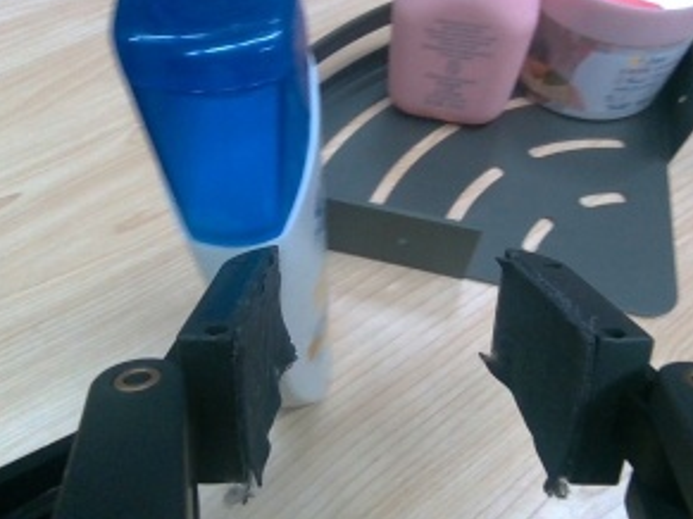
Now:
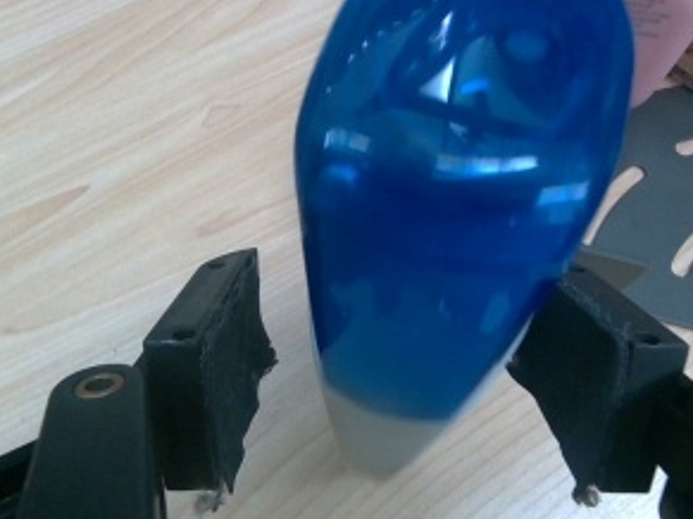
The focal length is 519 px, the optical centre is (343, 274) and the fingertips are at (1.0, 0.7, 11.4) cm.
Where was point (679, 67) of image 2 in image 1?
[530, 88]
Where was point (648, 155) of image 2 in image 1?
[507, 158]
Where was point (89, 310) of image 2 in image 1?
[12, 296]
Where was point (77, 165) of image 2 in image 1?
[11, 176]
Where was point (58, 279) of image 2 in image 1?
out of view
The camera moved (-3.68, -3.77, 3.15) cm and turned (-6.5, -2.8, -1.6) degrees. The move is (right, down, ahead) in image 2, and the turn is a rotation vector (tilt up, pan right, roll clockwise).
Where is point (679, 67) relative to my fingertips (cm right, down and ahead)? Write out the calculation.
Match in image 1: (530, 88)
Lens distortion: small
Corrected for the turn = (530, 88) rotated by (6.5, 2.8, 1.6) degrees = (576, 20)
Shift in x = 576 - 679 = -103 px
Pixels from centre = 576 - 343 = 233 px
Depth = (focal length · move right - pixels from centre · move ahead) / shift = (519 · (-3.68) - 233 · 3.15) / (-103) = (-1909.92 - 733.95) / (-103) = -2643.87 / (-103) = 25.7 cm
Right of the camera ≈ 16.9 cm
Down from the camera ≈ -10.3 cm
Offset = (right, down, depth) - fingertips = (16.9, -10.3, 25.7) - (1.0, 0.7, 11.4) = (15.9, -11.0, 14.3) cm
Between the fingers? no
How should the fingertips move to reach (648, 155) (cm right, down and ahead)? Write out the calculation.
Match in image 1: (507, 158)
Lens distortion: small
Corrected for the turn = (507, 158) rotated by (6.5, 2.8, 1.6) degrees = (545, 97)
Shift in x = 545 - 648 = -103 px
Pixels from centre = 545 - 343 = 202 px
Depth = (focal length · move right - pixels from centre · move ahead) / shift = (519 · (-3.68) - 202 · 3.15) / (-103) = (-1909.92 - 636.3) / (-103) = -2546.22 / (-103) = 24.7 cm
Right of the camera = (x - centre x) · depth / focal length = (648 - 343) · 24.7 / 519 = 14.5 cm
Down from the camera = (y - centre y) · depth / focal length = (155 - 274) · 24.7 / 519 = -5.7 cm
Offset = (right, down, depth) - fingertips = (14.5, -5.7, 24.7) - (1.0, 0.7, 11.4) = (13.5, -6.4, 13.3) cm
Between the fingers? no
